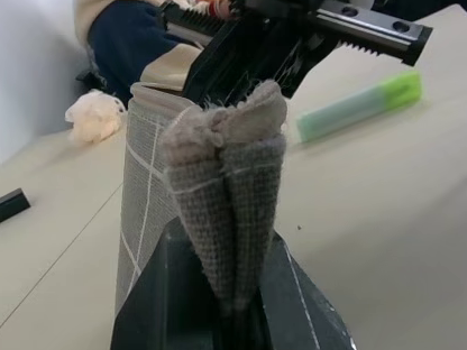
Operator: The green marker length (mm)?
Robot: 111 millimeters
Operator: the green marker, width
(Unit: mm)
Robot: 25 millimeters
Operator: Estimate depth: the green marker. (Unit: mm)
Robot: 384 millimeters
